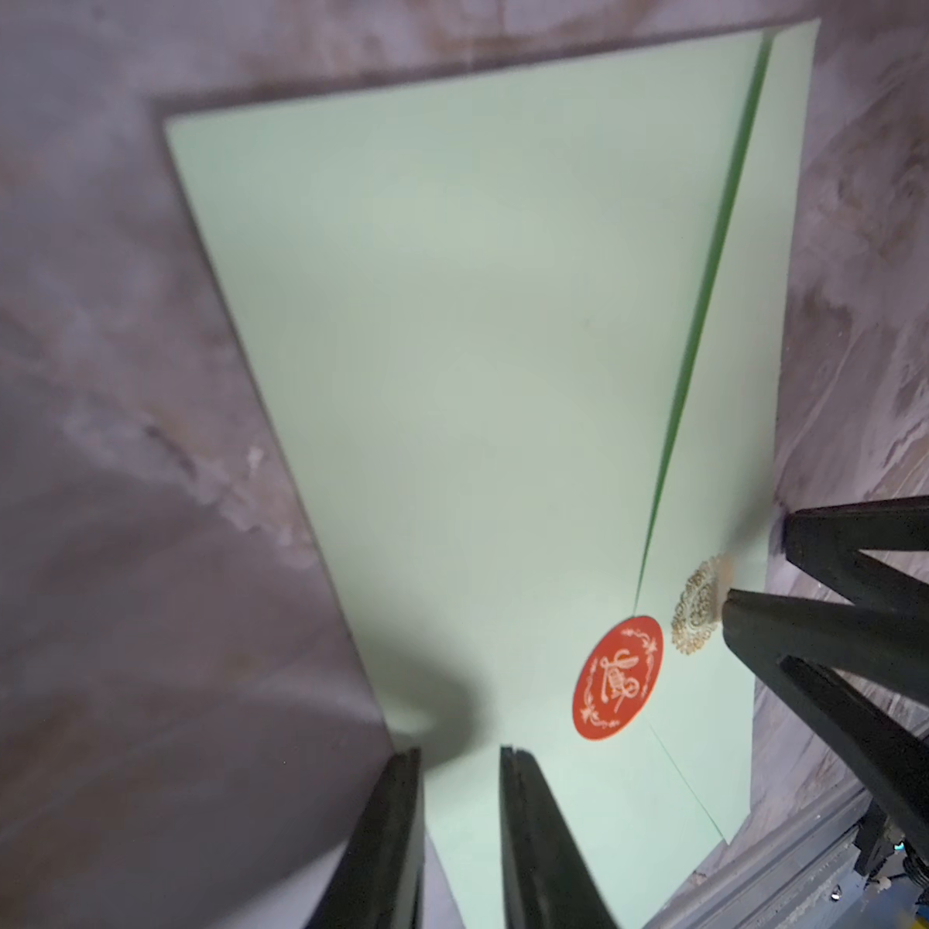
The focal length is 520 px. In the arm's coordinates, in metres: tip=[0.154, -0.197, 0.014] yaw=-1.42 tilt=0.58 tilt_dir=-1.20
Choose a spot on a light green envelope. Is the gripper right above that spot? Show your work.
Light green envelope: at (459, 237)
Going straight down, the gripper lands at: (449, 753)
Offset right in the picture ~ 0.003 m
Offset up in the picture ~ 0.085 m
Picture right, in the arm's axes = (cos(yaw), sin(yaw)) = (cos(-1.42), sin(-1.42)) = (0.150, -0.989)
Picture up, in the arm's axes = (-sin(yaw), cos(yaw)) = (0.989, 0.150)
Move = offset right * picture right + offset up * picture up = 0.003 * (0.150, -0.989) + 0.085 * (0.989, 0.150) = (0.085, 0.010) m
Target = tip + move = (0.154, -0.197) + (0.085, 0.010) = (0.239, -0.187) m
Length of the move = sqrt(0.085**2 + 0.010**2) = 0.086 m
Lined up (within 0.02 m)? 0.086 >= 0.02, so no
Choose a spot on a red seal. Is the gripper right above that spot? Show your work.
Red seal: at (619, 672)
Going straight down, the gripper lands at: (449, 753)
Offset right in the picture ~ 0.046 m
Offset up in the picture ~ -0.002 m
Picture right, in the arm's axes = (cos(yaw), sin(yaw)) = (cos(-1.42), sin(-1.42)) = (0.150, -0.989)
Picture up, in the arm's axes = (-sin(yaw), cos(yaw)) = (0.989, 0.150)
Move = offset right * picture right + offset up * picture up = 0.046 * (0.150, -0.989) + (-0.002) * (0.989, 0.150) = (0.005, -0.046) m
Target = tip + move = (0.154, -0.197) + (0.005, -0.046) = (0.159, -0.243) m
Length of the move = sqrt(0.005**2 + (-0.046)**2) = 0.046 m
Lined up (within 0.02 m)? 0.046 >= 0.02, so no
